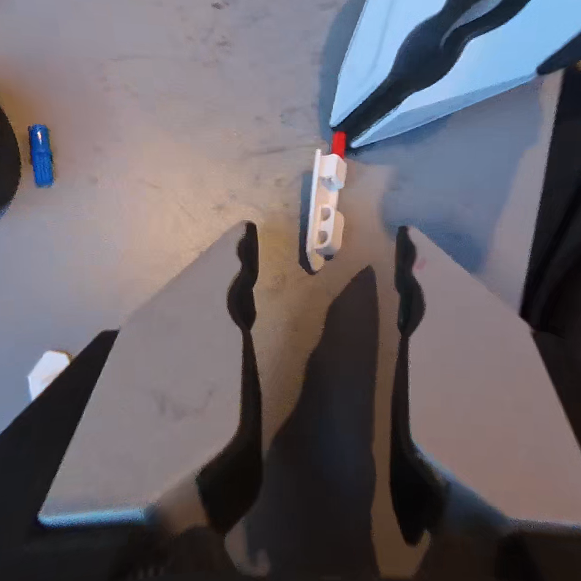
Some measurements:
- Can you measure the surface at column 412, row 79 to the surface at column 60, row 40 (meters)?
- It's about 0.110 meters.
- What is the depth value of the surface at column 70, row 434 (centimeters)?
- That's 7.7 centimeters.
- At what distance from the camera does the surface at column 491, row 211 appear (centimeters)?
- Roughly 19.0 centimeters from the viewpoint.
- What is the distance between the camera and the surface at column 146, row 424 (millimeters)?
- 78 millimeters from the camera.
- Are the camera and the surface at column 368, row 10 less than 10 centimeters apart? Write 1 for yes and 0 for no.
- 0
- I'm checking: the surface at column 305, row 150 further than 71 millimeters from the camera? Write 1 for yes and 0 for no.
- 1
